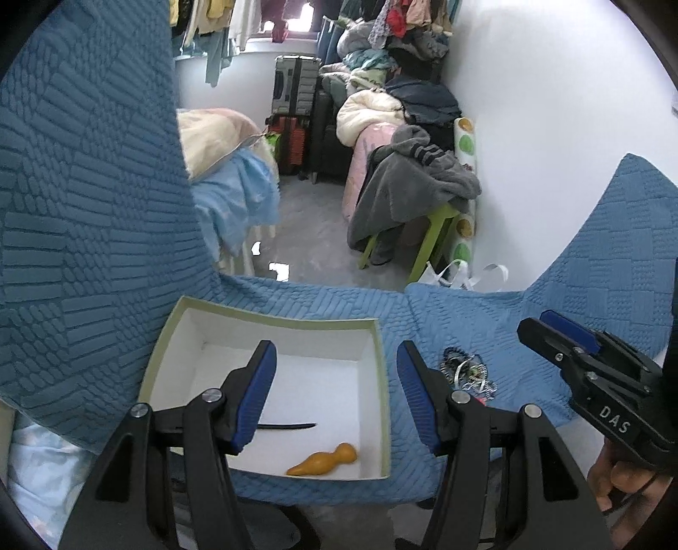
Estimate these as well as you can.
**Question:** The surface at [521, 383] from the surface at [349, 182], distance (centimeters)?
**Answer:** 115.7 cm

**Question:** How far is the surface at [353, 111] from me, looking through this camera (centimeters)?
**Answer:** 112.1 cm

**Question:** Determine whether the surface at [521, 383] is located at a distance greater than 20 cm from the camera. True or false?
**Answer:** true

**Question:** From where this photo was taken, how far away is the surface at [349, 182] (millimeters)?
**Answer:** 1260 mm

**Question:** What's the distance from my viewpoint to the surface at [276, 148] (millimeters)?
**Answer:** 1320 mm

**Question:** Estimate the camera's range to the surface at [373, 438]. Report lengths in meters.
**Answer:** 0.231 m

